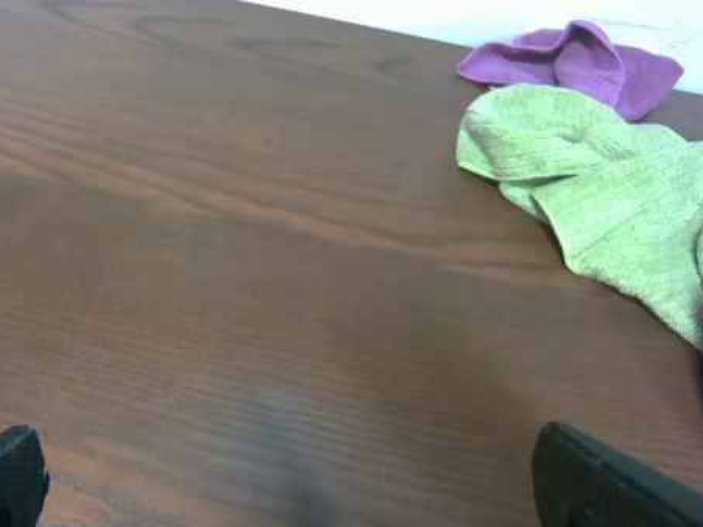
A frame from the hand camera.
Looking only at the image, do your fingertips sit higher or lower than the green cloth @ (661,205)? lower
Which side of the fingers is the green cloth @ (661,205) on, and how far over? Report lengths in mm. 237 right
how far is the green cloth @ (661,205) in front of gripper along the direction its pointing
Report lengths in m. 0.234
